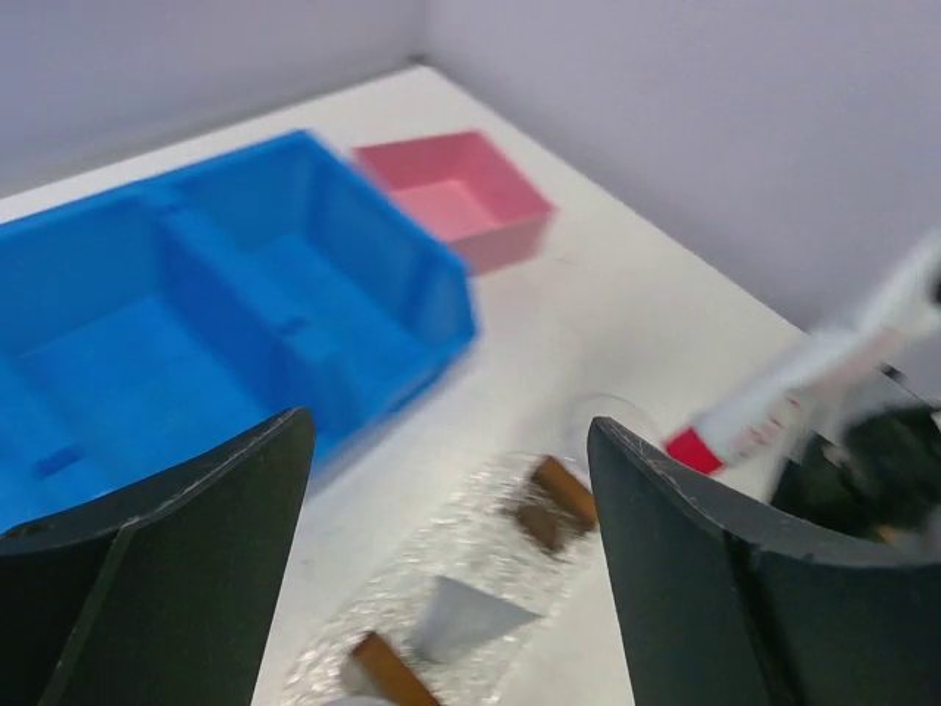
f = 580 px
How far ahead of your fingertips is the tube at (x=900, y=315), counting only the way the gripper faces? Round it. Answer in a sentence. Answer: Along the tool axis, the tube at (x=900, y=315) sits beyond the tool tip by 4in.
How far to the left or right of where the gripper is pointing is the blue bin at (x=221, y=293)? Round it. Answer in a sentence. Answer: The horizontal offset in the image from the tool tip to the blue bin at (x=221, y=293) is 7in left.
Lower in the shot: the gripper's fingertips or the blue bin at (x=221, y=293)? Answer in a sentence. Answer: The gripper's fingertips are lower in the shot.
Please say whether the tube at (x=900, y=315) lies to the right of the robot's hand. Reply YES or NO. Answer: YES
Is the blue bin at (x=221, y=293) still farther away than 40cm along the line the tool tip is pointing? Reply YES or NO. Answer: NO
